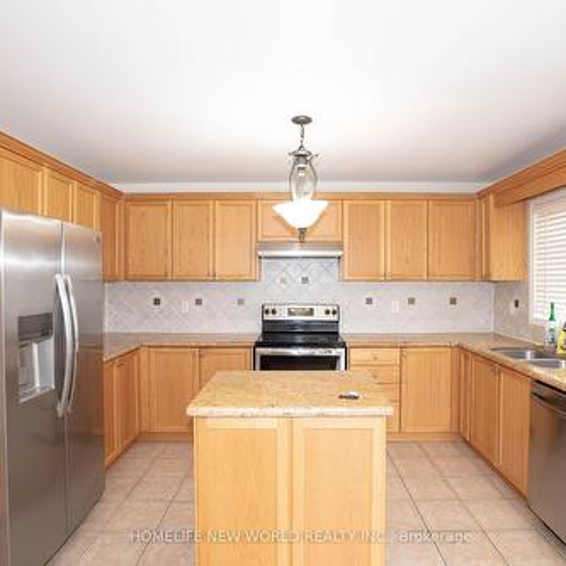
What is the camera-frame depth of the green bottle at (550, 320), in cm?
342.4
